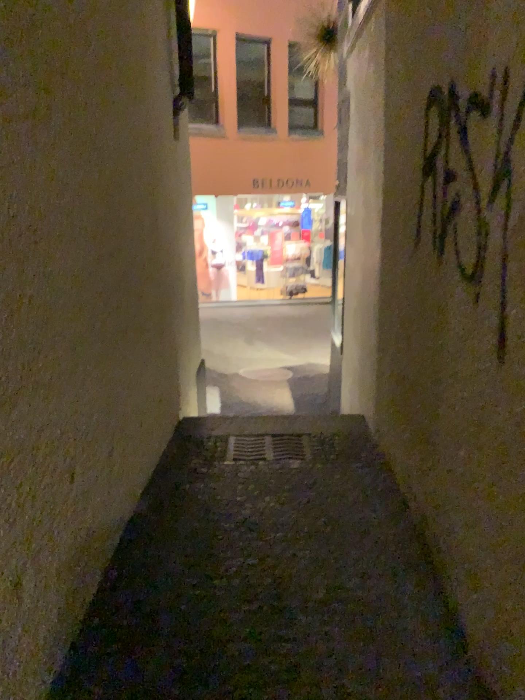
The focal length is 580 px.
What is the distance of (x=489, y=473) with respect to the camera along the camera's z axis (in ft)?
5.36

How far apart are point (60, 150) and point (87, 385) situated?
2.74ft

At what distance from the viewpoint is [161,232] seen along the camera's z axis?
356cm

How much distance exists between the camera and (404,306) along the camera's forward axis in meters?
2.67

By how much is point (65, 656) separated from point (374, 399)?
96.7 inches

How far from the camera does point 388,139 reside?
2842mm

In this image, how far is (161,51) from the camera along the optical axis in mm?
3453

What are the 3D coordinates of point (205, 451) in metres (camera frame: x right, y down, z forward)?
(-0.35, 0.67, 3.59)

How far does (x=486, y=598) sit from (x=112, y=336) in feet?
5.66

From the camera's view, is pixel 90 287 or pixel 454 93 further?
pixel 90 287

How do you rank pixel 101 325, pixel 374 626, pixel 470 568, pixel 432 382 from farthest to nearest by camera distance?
1. pixel 101 325
2. pixel 432 382
3. pixel 374 626
4. pixel 470 568

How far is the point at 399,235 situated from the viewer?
277cm

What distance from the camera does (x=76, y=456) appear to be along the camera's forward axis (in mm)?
2037

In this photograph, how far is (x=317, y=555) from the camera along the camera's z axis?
244 centimetres

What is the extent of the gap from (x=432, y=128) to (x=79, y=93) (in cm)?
128

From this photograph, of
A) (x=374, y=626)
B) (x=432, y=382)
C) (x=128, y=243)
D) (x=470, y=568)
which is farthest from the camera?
(x=128, y=243)

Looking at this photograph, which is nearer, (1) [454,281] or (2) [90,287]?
(1) [454,281]

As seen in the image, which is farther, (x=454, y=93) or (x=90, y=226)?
(x=90, y=226)

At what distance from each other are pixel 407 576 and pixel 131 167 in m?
2.23

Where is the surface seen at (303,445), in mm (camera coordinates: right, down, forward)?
(263, 644, 3631)

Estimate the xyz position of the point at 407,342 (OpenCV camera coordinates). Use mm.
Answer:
(657, -2, 2623)

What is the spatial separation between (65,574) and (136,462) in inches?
40.1

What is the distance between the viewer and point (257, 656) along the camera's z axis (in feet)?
6.16
